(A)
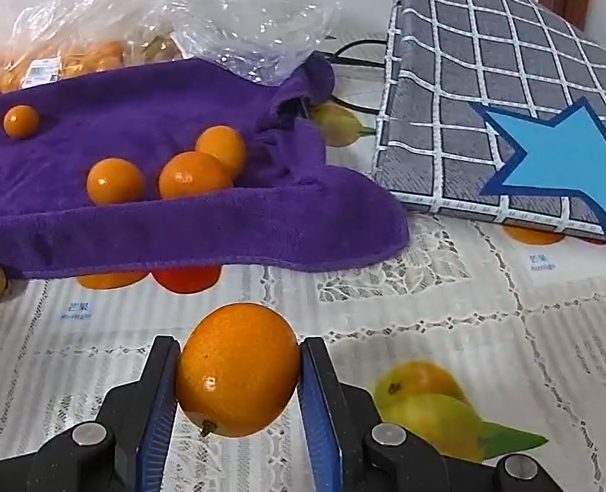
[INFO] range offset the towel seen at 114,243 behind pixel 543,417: 5.4 centimeters
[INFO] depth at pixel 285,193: 21.1 centimeters
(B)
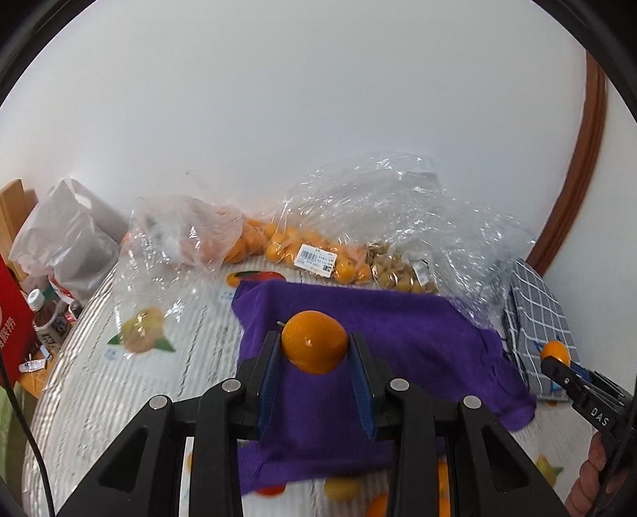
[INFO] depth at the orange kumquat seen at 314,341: 10.4 centimeters
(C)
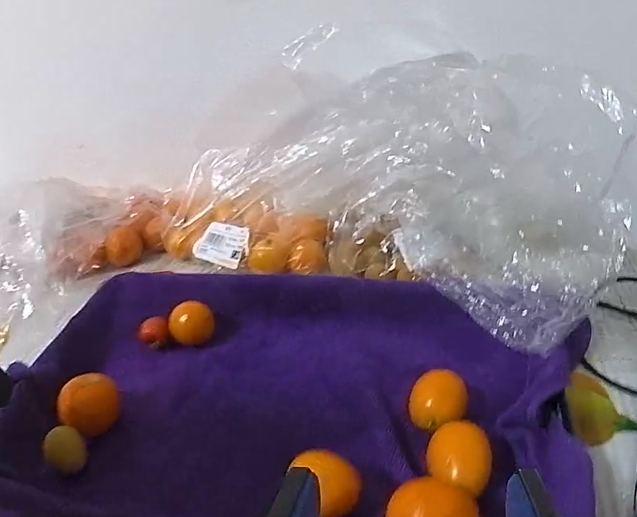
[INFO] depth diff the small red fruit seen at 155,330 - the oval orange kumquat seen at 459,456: 13.3 centimeters
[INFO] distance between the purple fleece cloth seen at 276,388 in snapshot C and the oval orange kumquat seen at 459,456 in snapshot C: 12.9 centimeters
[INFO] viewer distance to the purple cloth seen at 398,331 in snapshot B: 30.4 centimeters
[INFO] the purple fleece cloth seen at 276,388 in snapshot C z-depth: 29.4 centimeters
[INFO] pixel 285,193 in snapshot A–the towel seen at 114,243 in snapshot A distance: 9.1 centimeters
